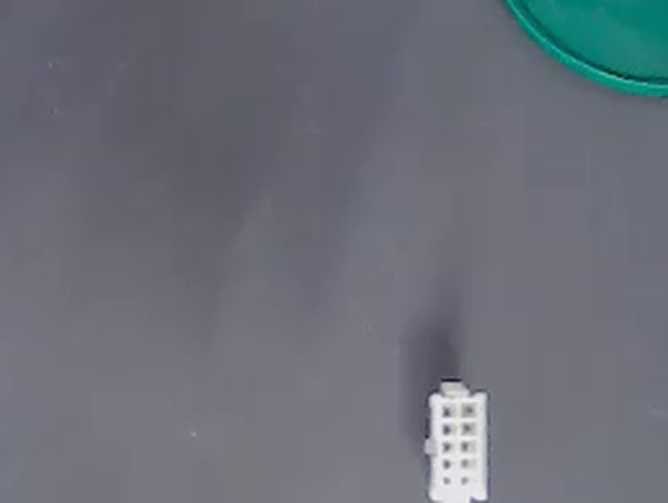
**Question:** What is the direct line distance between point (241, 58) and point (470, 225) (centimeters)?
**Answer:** 8.3 centimetres

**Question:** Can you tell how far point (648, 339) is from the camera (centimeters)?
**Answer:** 18.2 centimetres

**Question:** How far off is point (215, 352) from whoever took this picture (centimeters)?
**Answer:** 18.5 centimetres

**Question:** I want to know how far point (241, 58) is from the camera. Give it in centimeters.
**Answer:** 20.7 centimetres

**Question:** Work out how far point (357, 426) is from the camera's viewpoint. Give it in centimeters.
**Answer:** 17.9 centimetres

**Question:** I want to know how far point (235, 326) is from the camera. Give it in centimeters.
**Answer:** 18.7 centimetres

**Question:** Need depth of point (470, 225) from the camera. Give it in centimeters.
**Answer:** 19.1 centimetres

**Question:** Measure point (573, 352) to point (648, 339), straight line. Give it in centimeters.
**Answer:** 2.2 centimetres

